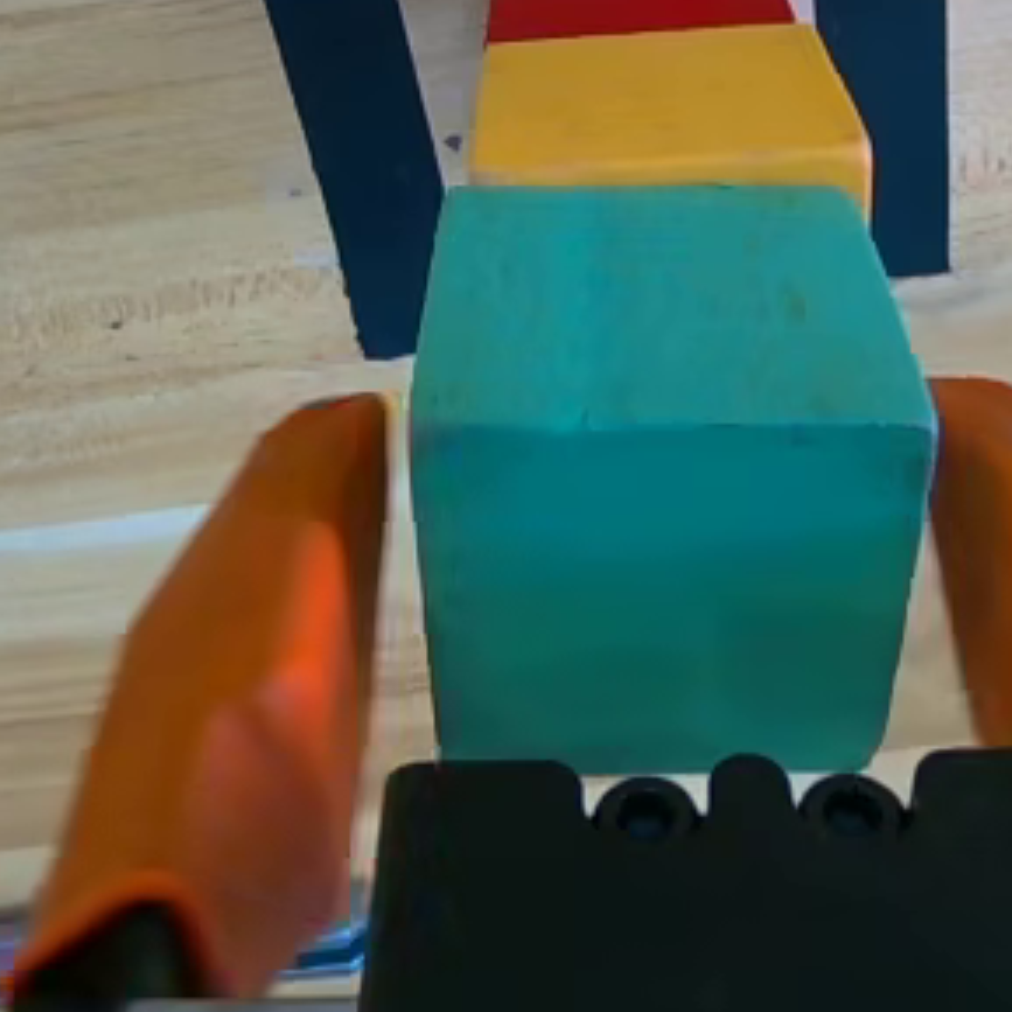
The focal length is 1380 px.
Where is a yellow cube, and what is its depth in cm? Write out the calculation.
Position in the image: (702, 106)
Edge pixels: (481, 93), (858, 120)
Span in the image = sqrt((858 - 481)^2 + (120 - 93)^2) = 378 px
Actual span: about 4.2 cm
Depth = focal length * actual span / span in the image = 1380 * 4.2 / 378 = 15.3 cm
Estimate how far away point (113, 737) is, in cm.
9.7
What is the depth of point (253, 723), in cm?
9.8
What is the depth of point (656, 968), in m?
0.069
